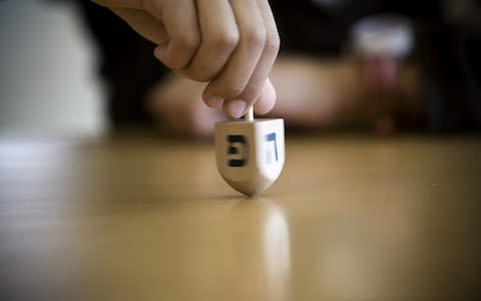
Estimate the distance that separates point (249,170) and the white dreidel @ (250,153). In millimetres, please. 7
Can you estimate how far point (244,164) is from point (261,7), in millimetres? 60
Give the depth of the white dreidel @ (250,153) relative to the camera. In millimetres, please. 339
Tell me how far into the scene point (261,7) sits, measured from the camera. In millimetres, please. 334
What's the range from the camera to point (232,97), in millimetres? 336
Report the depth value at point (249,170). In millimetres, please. 340
